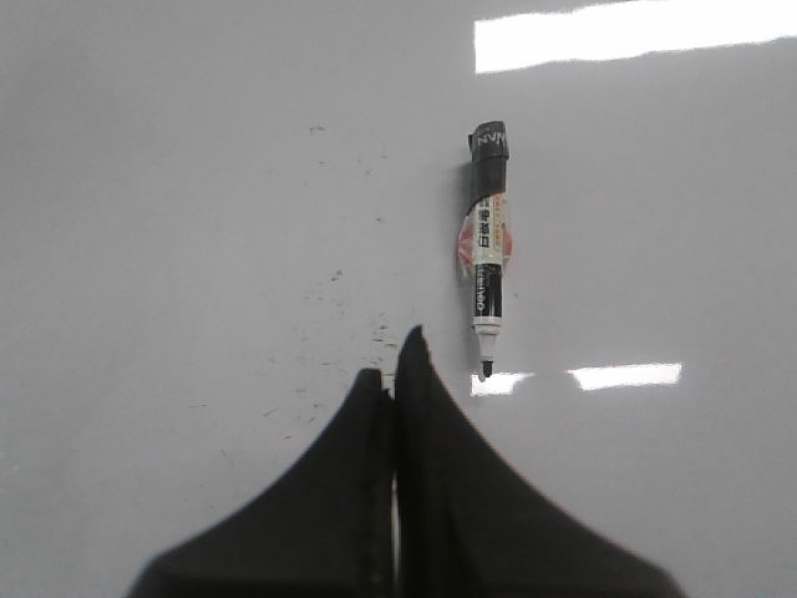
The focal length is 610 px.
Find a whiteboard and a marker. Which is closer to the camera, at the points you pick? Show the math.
Whiteboard: at (188, 249), depth ≈ 35.5 cm
Marker: at (486, 249), depth ≈ 31.9 cm
Compare the depths: 31.9 < 35.5
Closer: marker
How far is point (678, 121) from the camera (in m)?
0.357
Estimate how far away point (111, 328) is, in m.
0.346
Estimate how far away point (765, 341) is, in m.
0.325
